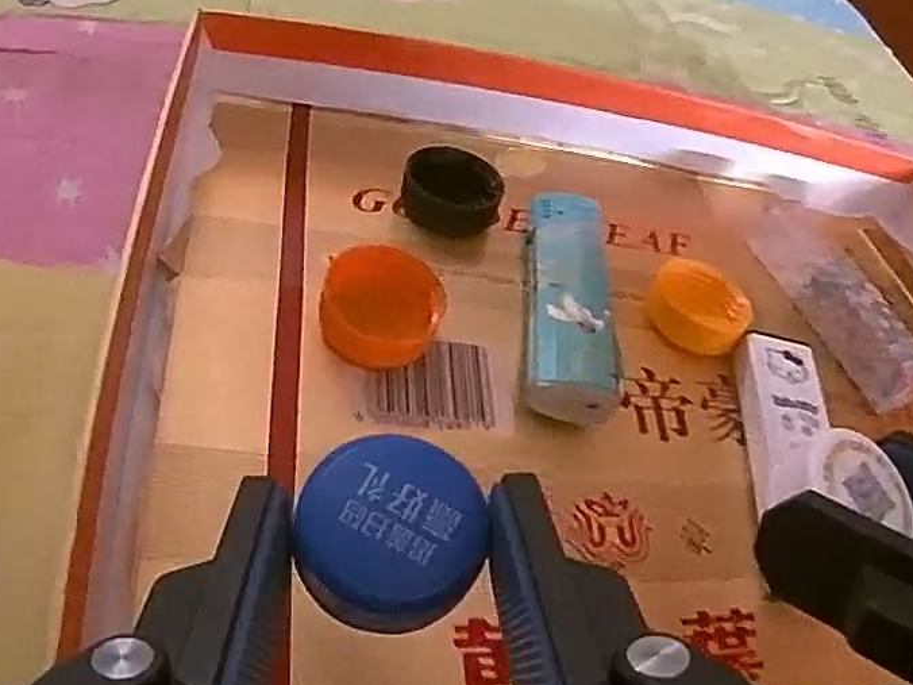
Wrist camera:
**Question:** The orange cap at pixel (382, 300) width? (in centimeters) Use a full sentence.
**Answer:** The orange cap at pixel (382, 300) measures 3.0 centimeters across.

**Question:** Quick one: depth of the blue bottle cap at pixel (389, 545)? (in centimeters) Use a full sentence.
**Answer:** The blue bottle cap at pixel (389, 545) lies at roughly 11.3 centimeters from the camera.

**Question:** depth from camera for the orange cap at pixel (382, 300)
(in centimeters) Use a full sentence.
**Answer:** The distance between the lens and the orange cap at pixel (382, 300) is 20.1 centimeters.

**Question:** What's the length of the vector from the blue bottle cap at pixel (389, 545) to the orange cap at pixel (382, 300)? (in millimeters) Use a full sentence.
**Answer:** The straight-line distance between the blue bottle cap at pixel (389, 545) and the orange cap at pixel (382, 300) is 94 millimeters.

